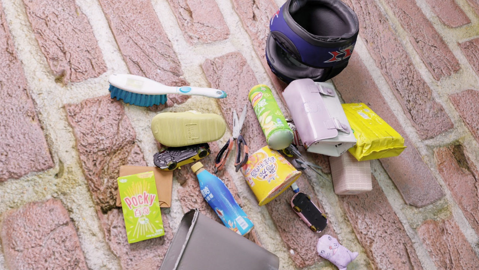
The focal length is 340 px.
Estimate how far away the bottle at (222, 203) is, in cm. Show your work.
Opposite edges: (193, 164), (246, 234)
Physical span across the line of sight ≈ 22.3 cm
Apparent span = √((246 − 193)² + (234 − 164)²) = 88 px
Distance = focal length × physical span ÷ apparent span = 340 × 22.3 ÷ 88 = 86.2 cm
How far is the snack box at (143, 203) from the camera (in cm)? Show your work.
Opposite edges: (135, 174), (146, 239)
Physical span across the line of sight ≈ 15.8 cm
Apparent span = √((146 − 135)² + (239 − 174)²) = 66 px
Distance = focal length × physical span ÷ apparent span = 340 × 15.8 ÷ 66 = 81.4 cm
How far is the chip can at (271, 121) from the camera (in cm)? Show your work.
Opposite edges: (254, 86), (285, 148)
Physical span across the line of sight ≈ 19.0 cm
Apparent span = √((285 − 254)² + (148 − 86)²) = 69 px
Distance = focal length × physical span ÷ apparent span = 340 × 19.0 ÷ 69 = 93.6 cm
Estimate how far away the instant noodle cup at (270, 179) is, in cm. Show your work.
Opposite edges: (258, 203), (301, 172)
Physical span across the line of sight ≈ 13.9 cm
Apparent span = √((301 − 258)² + (203 − 172)²) = 53 px
Distance = focal length × physical span ÷ apparent span = 340 × 13.9 ÷ 53 = 89.2 cm
